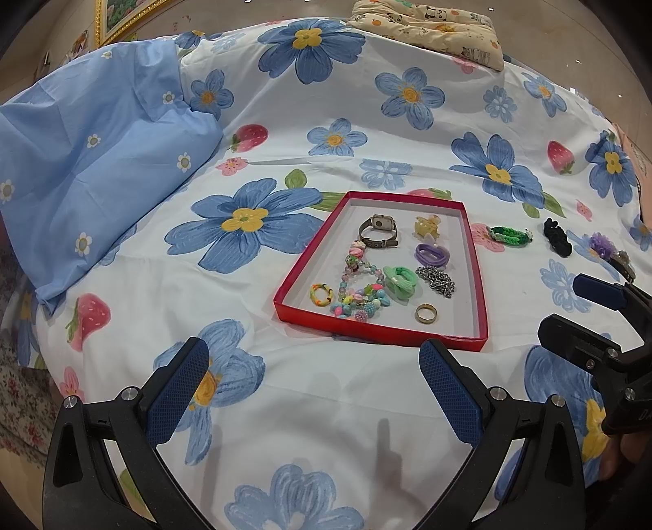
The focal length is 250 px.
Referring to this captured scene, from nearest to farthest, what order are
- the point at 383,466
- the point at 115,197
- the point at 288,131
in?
the point at 383,466
the point at 115,197
the point at 288,131

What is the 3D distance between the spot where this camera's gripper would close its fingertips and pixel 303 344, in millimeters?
71

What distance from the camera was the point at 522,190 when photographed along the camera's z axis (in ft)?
1.340

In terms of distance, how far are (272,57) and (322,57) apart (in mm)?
135

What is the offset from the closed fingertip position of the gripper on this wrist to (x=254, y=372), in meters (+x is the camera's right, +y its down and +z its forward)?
(-0.042, 0.039, 0.035)

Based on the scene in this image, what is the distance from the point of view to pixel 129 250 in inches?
14.25

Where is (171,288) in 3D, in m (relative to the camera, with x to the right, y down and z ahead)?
(-0.180, 0.025, 0.282)

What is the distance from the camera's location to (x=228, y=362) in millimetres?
174

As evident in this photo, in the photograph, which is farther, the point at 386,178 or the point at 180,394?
the point at 386,178

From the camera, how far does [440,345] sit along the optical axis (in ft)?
0.310

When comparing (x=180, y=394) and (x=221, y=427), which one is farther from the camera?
(x=221, y=427)

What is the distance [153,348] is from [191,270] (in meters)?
0.119

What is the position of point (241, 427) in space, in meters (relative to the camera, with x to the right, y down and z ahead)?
(-0.051, 0.111, 0.147)

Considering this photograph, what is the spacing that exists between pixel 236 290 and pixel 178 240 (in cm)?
18.6

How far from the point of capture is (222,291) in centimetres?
28.4

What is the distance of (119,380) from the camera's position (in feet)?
0.621

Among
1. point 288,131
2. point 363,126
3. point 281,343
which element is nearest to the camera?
point 281,343

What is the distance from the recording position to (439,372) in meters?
0.086

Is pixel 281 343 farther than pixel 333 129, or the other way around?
pixel 333 129

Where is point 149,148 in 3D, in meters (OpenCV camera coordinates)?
(-0.390, -0.286, 0.453)

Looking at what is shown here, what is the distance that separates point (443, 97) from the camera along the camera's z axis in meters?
0.463

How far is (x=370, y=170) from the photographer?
0.492 m

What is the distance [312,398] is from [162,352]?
0.174 metres

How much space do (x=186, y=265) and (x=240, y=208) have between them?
175mm

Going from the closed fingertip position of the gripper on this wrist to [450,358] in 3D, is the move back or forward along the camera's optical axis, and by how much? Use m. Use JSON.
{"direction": "back", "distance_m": 0.046}

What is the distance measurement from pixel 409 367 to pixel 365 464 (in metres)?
0.077

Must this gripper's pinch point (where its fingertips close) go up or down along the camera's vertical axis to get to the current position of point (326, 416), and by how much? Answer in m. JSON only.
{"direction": "down", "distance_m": 0.062}
